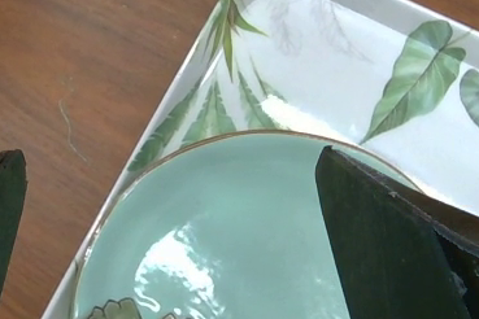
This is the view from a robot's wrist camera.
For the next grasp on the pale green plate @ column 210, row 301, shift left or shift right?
right
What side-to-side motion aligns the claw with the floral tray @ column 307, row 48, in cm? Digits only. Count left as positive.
-7.4
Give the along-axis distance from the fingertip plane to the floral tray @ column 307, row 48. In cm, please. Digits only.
11.8
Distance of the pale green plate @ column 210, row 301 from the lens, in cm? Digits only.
26.0
